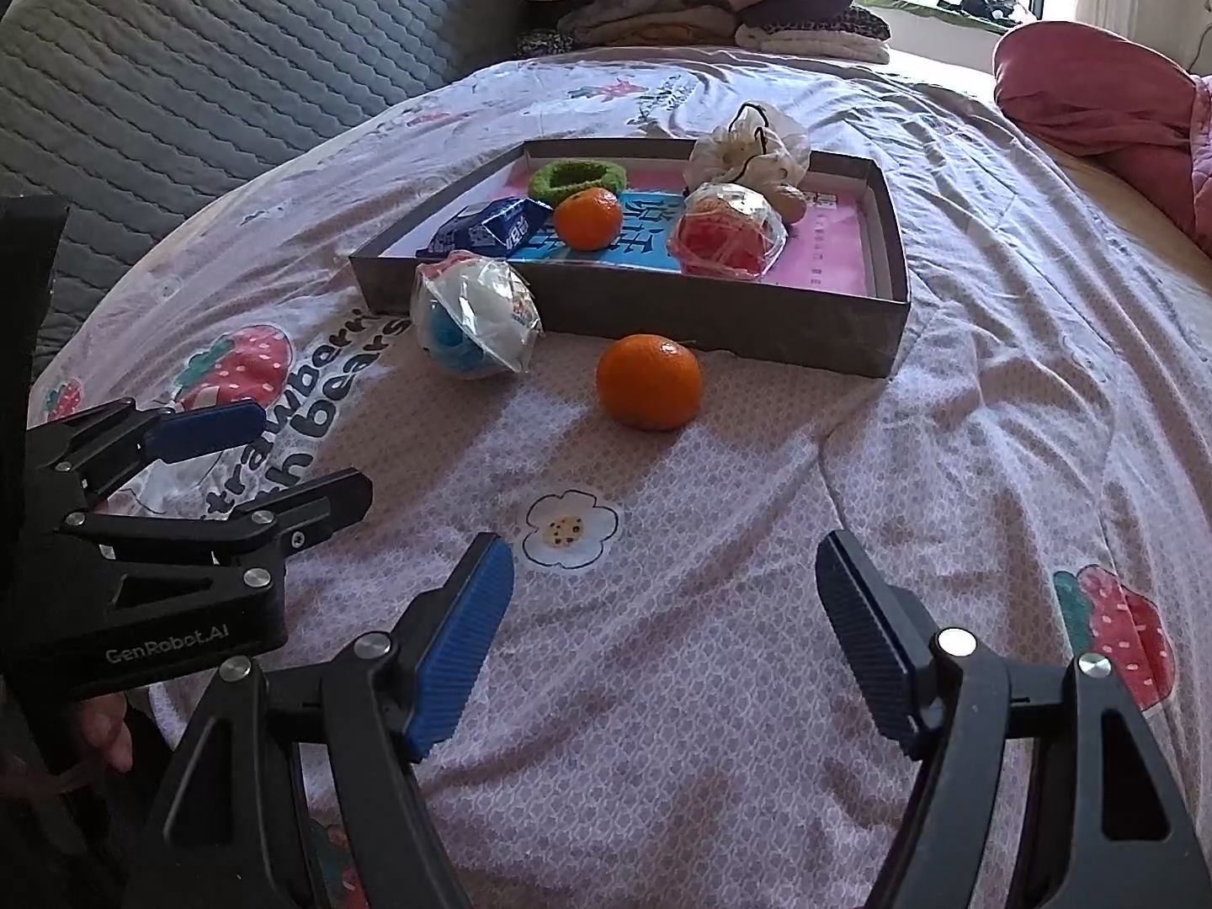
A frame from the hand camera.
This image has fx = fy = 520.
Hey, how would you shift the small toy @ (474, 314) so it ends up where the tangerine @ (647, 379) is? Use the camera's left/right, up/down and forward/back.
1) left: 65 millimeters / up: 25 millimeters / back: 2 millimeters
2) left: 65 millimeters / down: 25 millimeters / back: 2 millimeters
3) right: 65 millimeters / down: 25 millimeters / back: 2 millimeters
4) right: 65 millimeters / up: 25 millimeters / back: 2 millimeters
3
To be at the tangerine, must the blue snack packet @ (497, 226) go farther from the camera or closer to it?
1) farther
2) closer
2
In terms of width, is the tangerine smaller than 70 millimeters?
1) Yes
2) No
1
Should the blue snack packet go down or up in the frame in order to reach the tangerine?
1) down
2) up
1
